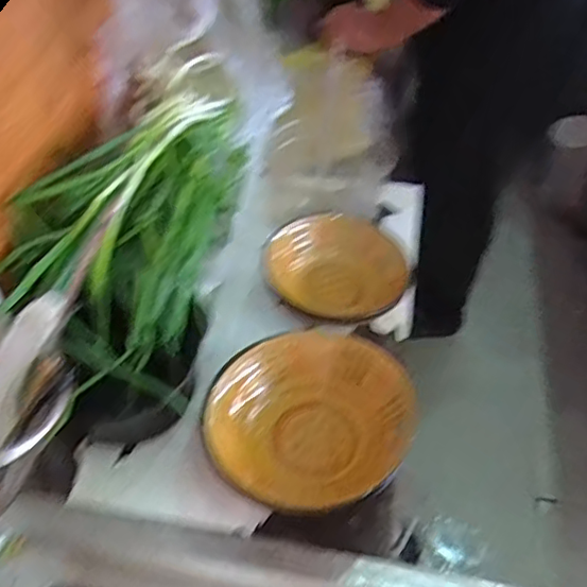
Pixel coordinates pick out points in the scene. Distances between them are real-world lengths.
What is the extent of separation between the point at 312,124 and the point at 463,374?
987 mm

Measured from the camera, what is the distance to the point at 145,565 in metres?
0.587

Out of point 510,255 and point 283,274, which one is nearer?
point 283,274

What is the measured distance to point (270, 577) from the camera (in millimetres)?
568

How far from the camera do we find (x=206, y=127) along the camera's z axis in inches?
29.78

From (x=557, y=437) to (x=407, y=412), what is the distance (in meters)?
0.968

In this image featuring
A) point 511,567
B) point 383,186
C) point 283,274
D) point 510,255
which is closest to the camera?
point 283,274

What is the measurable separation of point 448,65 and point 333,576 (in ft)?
3.950

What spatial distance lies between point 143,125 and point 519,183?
1261mm

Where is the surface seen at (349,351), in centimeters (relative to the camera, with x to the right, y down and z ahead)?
(5.9, 6.1, 65.1)

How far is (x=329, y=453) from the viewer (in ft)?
2.045

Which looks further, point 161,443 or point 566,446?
point 566,446

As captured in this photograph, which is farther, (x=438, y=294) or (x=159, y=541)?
(x=438, y=294)

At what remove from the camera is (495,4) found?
1249mm

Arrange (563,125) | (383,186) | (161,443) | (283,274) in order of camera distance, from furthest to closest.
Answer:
(563,125)
(383,186)
(283,274)
(161,443)

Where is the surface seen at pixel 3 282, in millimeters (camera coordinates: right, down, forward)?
(-304, -11, 653)

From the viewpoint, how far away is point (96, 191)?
67.0cm

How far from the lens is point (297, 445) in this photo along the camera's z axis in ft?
2.057

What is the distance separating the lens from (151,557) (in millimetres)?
591

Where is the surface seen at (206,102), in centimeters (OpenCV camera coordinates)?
(-11.0, -24.1, 79.2)

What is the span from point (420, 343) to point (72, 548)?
131.5cm

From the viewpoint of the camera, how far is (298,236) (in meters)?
0.759

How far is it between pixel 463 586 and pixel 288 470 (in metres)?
0.188
